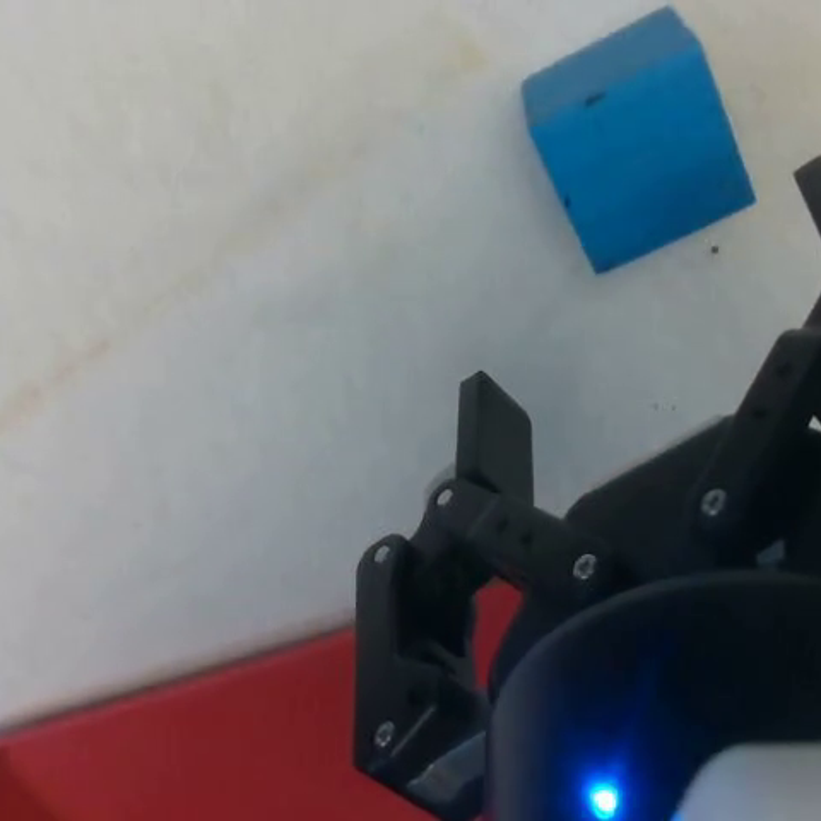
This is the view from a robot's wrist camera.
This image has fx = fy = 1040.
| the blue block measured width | 1.9 inches |
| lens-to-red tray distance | 18.9 inches |
